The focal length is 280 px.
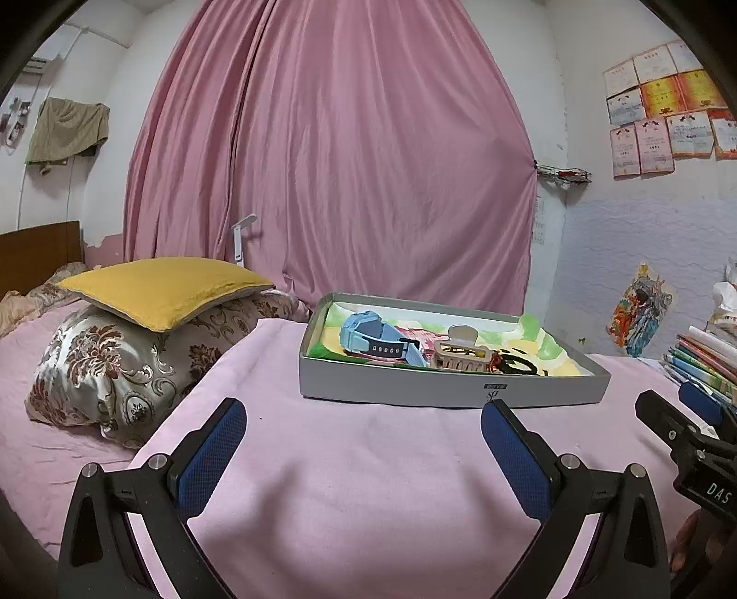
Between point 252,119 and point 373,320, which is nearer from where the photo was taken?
point 373,320

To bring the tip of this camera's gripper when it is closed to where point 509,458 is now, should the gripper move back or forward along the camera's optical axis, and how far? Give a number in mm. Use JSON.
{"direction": "back", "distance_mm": 48}

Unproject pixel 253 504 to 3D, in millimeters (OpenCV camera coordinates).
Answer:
(-59, 97, 119)

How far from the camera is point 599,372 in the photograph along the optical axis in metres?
0.26

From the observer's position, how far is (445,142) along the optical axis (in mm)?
1159

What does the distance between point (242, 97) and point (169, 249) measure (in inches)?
38.48

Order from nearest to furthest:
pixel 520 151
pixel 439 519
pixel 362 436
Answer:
1. pixel 439 519
2. pixel 362 436
3. pixel 520 151

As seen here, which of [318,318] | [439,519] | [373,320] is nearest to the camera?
[439,519]

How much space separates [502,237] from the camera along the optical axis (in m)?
1.31

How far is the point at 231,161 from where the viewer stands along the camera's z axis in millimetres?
1184

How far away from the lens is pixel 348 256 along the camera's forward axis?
1.39 meters

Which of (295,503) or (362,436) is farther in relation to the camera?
(362,436)

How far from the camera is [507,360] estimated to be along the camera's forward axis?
338 mm

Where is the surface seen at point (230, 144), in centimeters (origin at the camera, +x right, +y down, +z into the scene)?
(-69.5, -91.6, 114.2)

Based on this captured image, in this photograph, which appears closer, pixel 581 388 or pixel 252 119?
pixel 581 388

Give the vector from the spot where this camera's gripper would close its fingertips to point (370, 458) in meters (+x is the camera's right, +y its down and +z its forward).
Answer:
(0.004, 0.054, 0.038)

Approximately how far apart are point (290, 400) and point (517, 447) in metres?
0.18

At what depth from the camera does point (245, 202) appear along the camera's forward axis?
1.32 metres

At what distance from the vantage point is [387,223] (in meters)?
1.32

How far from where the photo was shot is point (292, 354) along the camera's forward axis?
298 mm

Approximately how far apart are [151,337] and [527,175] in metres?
1.72

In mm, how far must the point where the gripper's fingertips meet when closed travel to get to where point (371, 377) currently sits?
84

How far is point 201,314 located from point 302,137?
3.600 feet

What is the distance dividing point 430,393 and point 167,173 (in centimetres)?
183.0

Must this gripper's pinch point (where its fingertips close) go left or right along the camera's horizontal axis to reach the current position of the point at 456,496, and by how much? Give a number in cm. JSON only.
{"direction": "right", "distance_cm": 5.5}

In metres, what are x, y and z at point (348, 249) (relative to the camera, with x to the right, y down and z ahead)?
(-0.077, -0.353, 1.384)

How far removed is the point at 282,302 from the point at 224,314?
0.37 meters
